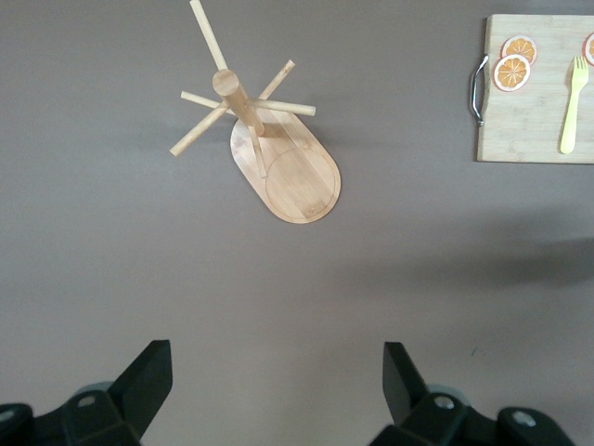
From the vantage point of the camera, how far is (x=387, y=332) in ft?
2.17

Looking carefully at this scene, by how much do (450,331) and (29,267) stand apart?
77.3cm

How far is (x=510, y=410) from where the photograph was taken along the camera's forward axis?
0.10 metres

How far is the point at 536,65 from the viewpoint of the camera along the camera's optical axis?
59.6 centimetres

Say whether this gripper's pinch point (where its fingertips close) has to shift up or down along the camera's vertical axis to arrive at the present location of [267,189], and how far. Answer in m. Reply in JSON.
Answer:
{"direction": "up", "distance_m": 0.127}

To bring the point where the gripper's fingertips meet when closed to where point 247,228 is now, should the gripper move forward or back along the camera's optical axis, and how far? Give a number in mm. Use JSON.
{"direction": "forward", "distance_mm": 472}

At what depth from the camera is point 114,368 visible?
2.173 ft

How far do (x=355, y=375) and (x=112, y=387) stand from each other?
0.62 metres

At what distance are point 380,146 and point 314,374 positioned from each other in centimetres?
43.4

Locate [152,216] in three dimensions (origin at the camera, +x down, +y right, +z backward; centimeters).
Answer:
(-1.8, -25.9, -63.0)

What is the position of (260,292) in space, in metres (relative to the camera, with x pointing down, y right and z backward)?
(0.118, -0.071, -0.650)

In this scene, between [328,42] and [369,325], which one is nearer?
[328,42]

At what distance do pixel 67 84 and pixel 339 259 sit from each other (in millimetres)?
553

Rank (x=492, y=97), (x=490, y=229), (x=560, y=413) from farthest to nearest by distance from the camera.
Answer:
(x=560, y=413) > (x=490, y=229) > (x=492, y=97)

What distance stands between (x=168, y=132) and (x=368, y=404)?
61.7 centimetres

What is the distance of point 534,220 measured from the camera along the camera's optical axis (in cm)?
64.4

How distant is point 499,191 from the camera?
0.64m

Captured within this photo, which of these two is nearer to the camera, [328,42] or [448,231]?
[328,42]

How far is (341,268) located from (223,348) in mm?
262

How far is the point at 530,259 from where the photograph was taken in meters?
0.65

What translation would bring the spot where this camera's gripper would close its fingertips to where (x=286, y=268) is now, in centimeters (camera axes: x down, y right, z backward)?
(1.3, -1.4, -48.1)

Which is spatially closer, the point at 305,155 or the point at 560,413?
the point at 305,155

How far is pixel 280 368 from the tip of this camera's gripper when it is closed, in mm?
543

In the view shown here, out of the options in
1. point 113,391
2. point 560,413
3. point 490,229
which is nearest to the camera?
point 113,391

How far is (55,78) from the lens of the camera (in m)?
0.60

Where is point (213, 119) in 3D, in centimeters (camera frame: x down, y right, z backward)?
(-11.3, -9.0, -37.7)

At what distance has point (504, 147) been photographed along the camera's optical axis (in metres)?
0.61
